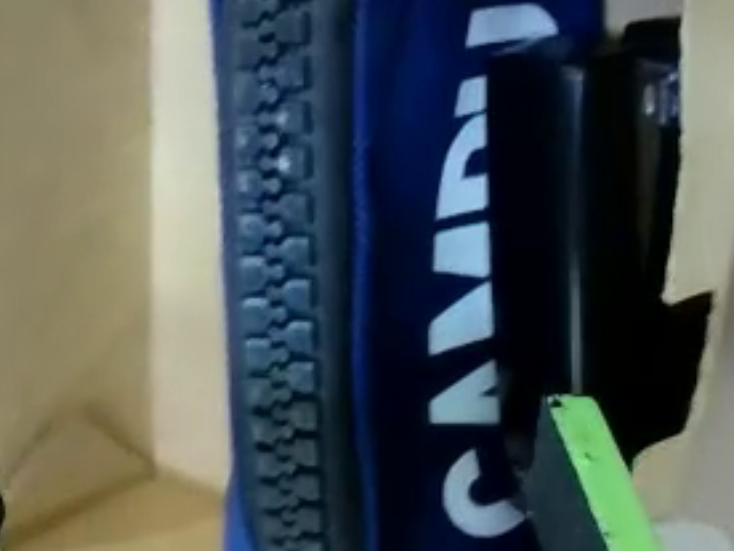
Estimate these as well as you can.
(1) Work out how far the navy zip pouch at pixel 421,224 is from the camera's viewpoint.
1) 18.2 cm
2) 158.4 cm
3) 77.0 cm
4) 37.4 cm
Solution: 1)
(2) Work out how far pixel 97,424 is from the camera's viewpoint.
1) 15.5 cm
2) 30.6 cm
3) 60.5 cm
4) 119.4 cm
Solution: 2)
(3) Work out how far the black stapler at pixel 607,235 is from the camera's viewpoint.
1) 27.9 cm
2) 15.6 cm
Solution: 2)
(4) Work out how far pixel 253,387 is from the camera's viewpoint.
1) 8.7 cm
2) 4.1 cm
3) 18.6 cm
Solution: 3)
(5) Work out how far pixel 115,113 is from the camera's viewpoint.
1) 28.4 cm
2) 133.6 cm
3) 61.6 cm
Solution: 1)
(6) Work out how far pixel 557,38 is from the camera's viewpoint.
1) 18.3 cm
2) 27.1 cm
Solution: 1)
